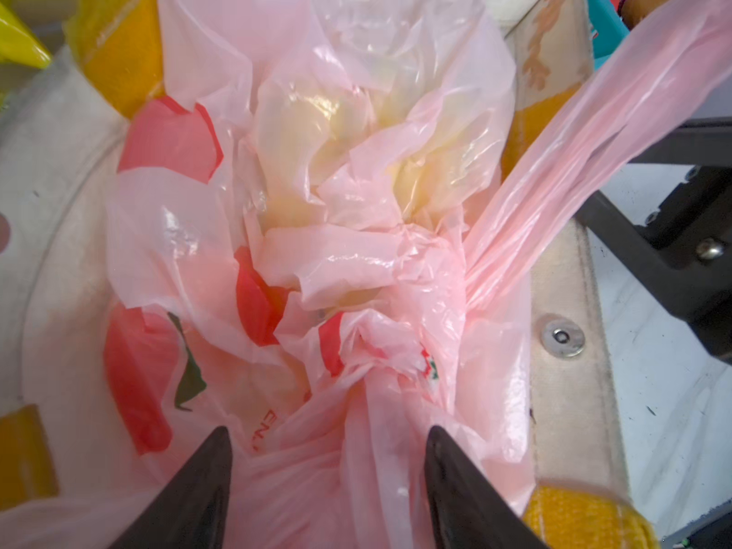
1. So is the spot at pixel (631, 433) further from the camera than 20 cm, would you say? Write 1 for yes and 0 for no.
1
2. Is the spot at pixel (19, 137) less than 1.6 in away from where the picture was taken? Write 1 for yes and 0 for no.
0
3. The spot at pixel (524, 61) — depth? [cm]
14.1 cm
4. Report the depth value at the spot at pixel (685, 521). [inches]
14.6 in
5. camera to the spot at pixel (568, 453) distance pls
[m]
0.122 m
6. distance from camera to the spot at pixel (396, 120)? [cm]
11.5 cm
